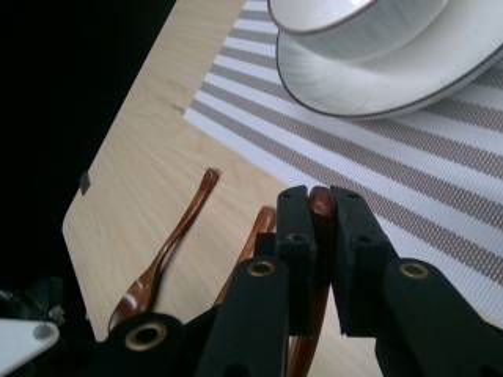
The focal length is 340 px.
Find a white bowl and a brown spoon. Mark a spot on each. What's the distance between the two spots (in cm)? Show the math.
White bowl: pixel (348, 29), depth ≈ 16.9 cm
Brown spoon: pixel (137, 300), depth ≈ 32.1 cm
Difference across the image ≈ 25.1 cm
Depth difference = 32.1 − 16.9 = 15.2 cm
Straight-line distance = √(difference across the image² + depth difference²) = √(25.1² + 15.2²) = 29.3 cm
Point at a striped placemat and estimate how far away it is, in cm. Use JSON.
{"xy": [480, 173], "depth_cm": 17.5}
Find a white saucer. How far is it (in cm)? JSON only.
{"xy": [381, 87], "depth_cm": 21.9}
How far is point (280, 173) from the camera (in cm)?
26.7
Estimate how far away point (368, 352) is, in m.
0.184
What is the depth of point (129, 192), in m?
0.423
